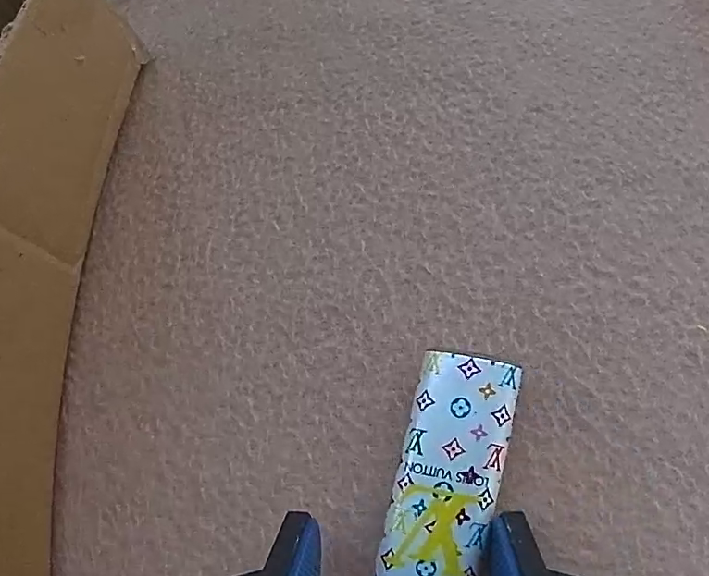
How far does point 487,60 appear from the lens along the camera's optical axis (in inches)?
6.41

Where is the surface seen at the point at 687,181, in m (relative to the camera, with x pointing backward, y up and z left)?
(-0.133, 0.032, -0.087)

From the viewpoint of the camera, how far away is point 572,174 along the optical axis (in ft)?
0.467

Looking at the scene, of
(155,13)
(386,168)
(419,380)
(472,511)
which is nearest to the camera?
(472,511)

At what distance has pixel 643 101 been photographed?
145 mm

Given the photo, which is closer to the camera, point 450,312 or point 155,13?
point 450,312

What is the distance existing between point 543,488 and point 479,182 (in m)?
0.080

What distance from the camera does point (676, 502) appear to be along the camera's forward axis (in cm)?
10.7

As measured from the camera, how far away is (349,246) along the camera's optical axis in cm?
15.1

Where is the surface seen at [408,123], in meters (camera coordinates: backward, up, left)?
(-0.161, 0.048, -0.015)

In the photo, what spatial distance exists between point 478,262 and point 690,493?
0.076m

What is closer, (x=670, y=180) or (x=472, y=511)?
(x=472, y=511)

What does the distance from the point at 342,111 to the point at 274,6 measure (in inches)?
2.64

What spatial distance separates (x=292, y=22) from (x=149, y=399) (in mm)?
137

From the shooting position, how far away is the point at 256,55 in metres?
0.189

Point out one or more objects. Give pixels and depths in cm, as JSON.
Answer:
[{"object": "cardboard box", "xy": [31, 183], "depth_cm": 14.6}, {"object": "lighter", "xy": [442, 525], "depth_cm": 10.9}]

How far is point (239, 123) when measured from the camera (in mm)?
179

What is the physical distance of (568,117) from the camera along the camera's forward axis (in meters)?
0.149
